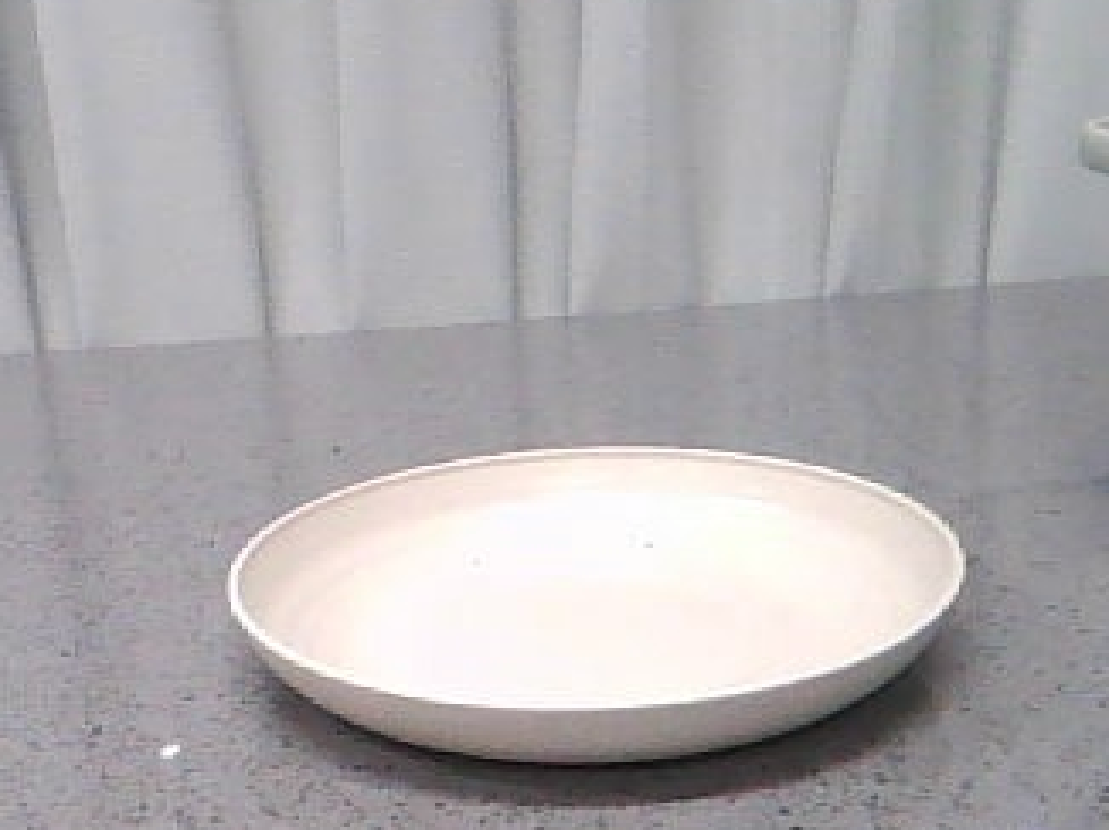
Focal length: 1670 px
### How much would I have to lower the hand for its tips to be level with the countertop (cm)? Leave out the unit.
11.4

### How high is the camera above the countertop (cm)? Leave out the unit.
18.9

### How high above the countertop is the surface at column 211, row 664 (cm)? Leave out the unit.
0.0

